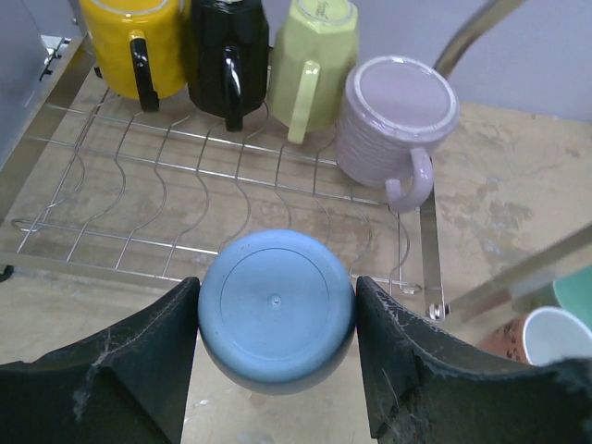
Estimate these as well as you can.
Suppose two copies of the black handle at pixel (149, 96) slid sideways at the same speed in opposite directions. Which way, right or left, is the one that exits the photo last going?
Right
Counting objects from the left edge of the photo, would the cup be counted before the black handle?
No
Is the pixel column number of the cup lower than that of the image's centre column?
No
